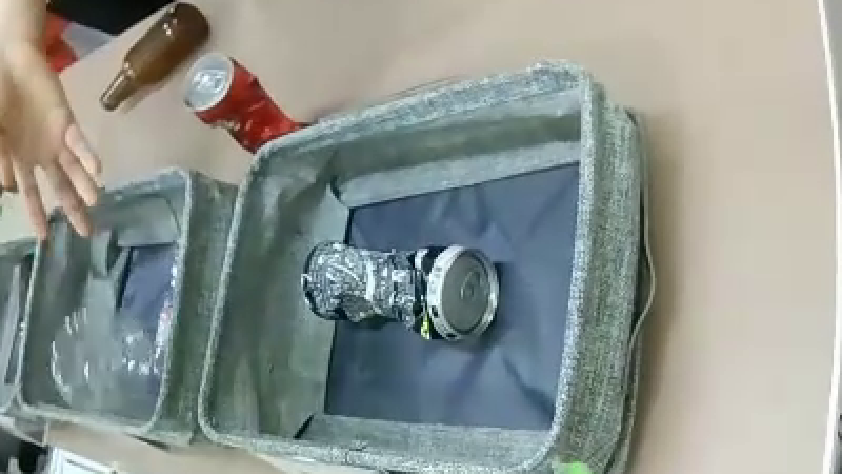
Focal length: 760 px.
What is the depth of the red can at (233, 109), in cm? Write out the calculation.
True size ≈ 4.5 cm
Edges: (219, 125), (259, 84)
Apparent size = √((259 - 219)² + (125 - 84)²) = 57 px
Depth = focal length × true size / apparent size = 760 × 4.5 / 57 = 60.0 cm
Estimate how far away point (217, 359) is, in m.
0.533
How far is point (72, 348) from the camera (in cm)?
80.5
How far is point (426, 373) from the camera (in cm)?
48.7
